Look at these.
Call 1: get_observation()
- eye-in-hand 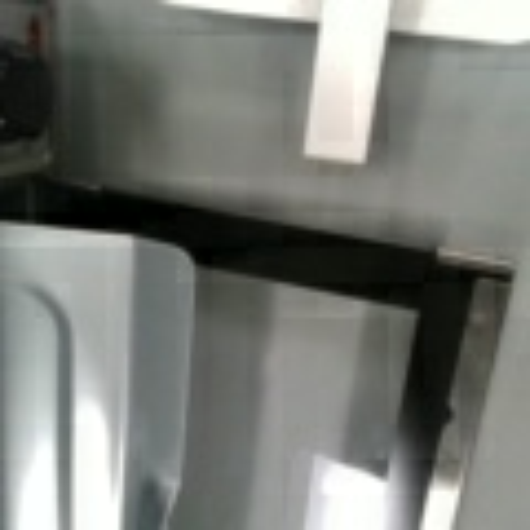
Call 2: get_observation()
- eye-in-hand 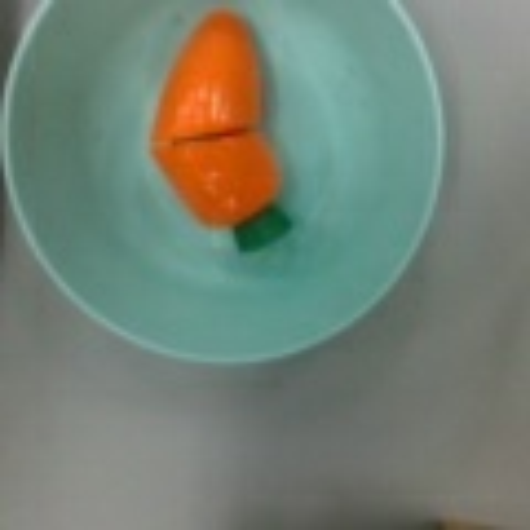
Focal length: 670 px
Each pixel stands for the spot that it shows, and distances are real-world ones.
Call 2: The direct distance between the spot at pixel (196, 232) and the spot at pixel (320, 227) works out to 2in.
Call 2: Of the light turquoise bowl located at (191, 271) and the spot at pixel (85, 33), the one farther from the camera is the light turquoise bowl located at (191, 271).
